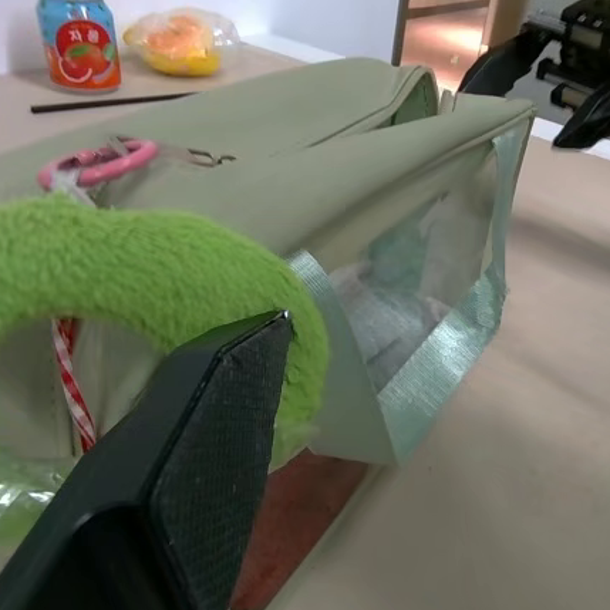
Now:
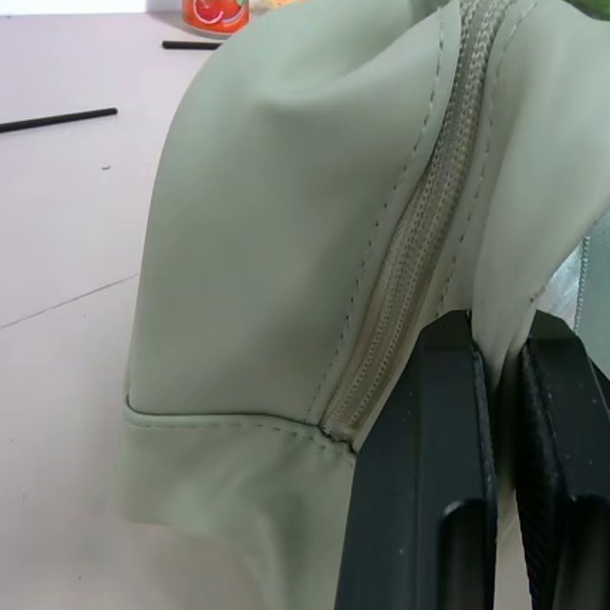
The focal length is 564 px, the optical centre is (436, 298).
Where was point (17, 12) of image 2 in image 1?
out of view
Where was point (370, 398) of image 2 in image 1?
hidden
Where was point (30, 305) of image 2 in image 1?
out of view
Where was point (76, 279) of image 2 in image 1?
out of view
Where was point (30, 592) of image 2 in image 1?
out of view
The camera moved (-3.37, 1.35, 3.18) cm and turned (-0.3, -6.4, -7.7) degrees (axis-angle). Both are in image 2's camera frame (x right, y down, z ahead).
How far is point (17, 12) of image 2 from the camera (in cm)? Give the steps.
Same point in image 1: out of view, so can't triangulate
Estimated depth ≈ 51.8 cm
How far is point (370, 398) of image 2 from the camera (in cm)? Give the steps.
Same point in image 1: hidden, so can't triangulate
Estimated depth ≈ 11.1 cm
